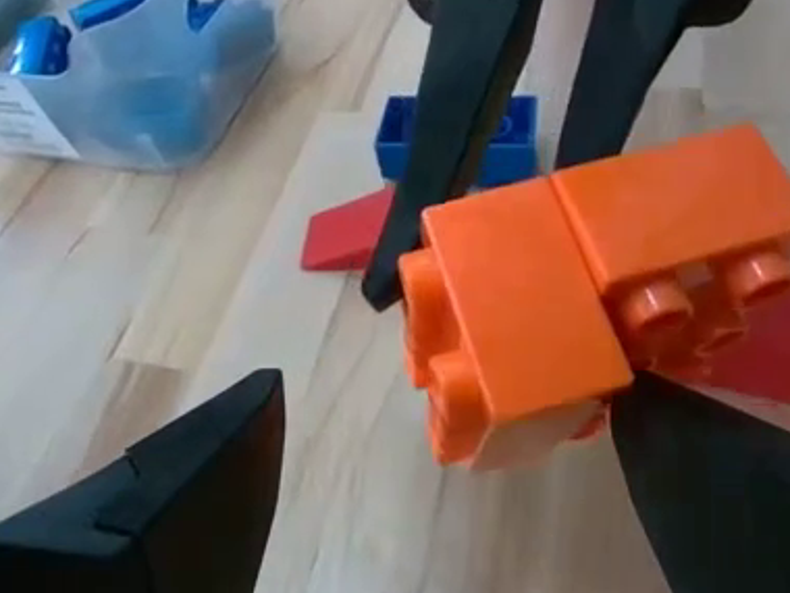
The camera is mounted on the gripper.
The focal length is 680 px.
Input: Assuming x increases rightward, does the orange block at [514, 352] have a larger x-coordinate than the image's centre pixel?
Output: yes
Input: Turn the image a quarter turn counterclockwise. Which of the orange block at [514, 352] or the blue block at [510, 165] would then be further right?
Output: the orange block
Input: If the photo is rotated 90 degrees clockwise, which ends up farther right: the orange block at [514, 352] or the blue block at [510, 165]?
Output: the blue block
